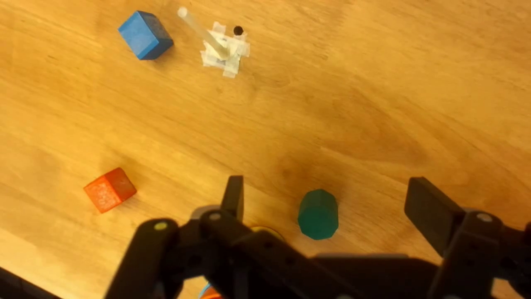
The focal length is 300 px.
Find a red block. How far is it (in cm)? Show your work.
Pixel: (111, 188)
Endpoints: (101, 176), (119, 203)
Apparent size = √((119 - 101)² + (203 - 176)²) = 32 px
Real size ≈ 3.6 cm
Depth = focal length · real size / apparent size = 300 · 3.6 / 32 = 33.8 cm
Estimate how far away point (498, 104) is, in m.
0.269
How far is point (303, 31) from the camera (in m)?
0.283
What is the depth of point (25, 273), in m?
0.453
